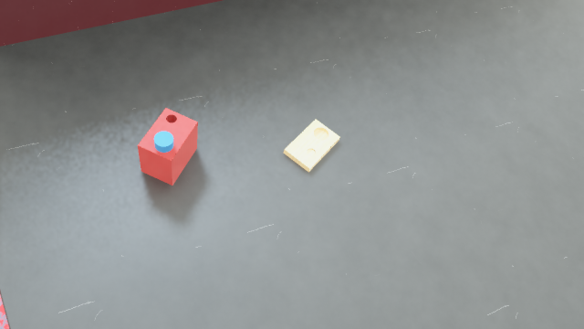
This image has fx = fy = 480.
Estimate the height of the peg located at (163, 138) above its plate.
Approximately 1.5 cm.

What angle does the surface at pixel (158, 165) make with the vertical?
Approximately 0 deg.

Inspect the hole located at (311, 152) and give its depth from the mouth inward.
Approximately 0.3 cm.

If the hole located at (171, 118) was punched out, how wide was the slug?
Approximately 1.5 cm.

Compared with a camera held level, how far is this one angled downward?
Approximately 56 deg.

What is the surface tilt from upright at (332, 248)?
Approximately 90 deg.

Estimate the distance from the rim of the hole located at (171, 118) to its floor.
Approximately 1.6 cm.

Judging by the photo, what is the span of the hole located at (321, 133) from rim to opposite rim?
Approximately 2.7 cm.

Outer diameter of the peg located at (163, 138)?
Approximately 2.7 cm.

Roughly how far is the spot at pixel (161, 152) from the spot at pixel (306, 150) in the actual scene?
Approximately 24.1 cm.

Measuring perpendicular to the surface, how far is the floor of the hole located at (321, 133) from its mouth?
Approximately 0.7 cm.

